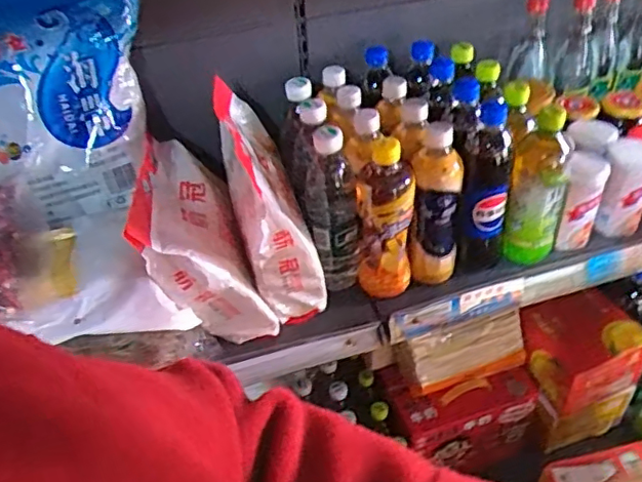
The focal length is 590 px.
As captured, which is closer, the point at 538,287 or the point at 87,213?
the point at 87,213

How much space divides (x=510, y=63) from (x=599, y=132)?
0.165 metres

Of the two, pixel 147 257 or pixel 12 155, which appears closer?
pixel 147 257

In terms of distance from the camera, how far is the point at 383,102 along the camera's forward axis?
77.1 cm

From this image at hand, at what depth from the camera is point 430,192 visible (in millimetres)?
680

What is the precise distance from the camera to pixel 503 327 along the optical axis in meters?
1.093

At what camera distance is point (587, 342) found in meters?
1.091

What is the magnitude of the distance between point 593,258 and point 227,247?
48.0 centimetres

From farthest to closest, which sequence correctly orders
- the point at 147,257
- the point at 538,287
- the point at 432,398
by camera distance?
the point at 432,398 → the point at 538,287 → the point at 147,257

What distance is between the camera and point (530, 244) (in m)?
0.764

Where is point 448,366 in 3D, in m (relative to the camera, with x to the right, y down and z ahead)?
(0.231, 0.227, 1.070)

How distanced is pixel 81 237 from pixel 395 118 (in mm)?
403

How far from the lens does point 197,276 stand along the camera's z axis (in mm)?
645

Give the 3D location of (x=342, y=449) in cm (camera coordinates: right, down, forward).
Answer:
(1.3, 12.4, 35.3)

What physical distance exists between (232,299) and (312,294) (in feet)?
0.316

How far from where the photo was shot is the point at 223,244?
0.693m

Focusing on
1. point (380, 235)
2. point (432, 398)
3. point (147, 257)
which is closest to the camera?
point (147, 257)

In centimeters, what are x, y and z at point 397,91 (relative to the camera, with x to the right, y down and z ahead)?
(9.7, -19.0, 75.2)

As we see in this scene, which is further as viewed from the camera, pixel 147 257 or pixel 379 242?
pixel 379 242

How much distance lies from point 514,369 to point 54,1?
0.960 metres

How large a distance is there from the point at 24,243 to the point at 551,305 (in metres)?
0.907

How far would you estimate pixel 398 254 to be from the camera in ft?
2.333

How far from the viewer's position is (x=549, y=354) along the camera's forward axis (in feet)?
3.570
